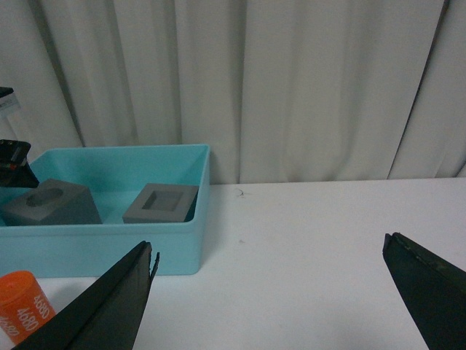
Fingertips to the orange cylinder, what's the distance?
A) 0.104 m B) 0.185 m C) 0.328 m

C) 0.328 m

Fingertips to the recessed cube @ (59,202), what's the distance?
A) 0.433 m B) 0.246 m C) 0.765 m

A) 0.433 m

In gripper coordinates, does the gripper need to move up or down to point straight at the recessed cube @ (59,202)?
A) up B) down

B) down

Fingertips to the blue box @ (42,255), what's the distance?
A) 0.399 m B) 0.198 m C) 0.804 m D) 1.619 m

A) 0.399 m

